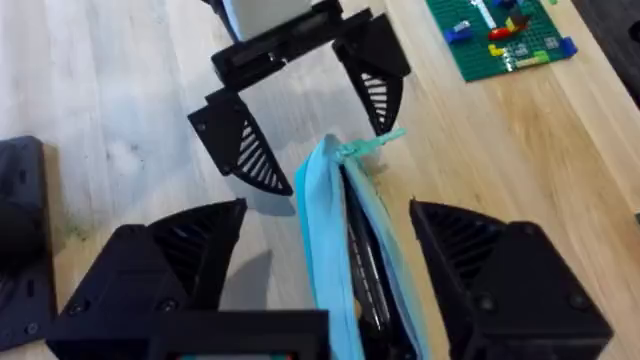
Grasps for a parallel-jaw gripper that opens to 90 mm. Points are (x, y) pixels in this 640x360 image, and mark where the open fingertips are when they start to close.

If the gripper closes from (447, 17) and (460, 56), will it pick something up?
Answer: Yes

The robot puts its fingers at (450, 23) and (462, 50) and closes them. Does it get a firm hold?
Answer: Yes

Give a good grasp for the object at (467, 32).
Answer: [[450, 25], [462, 48]]

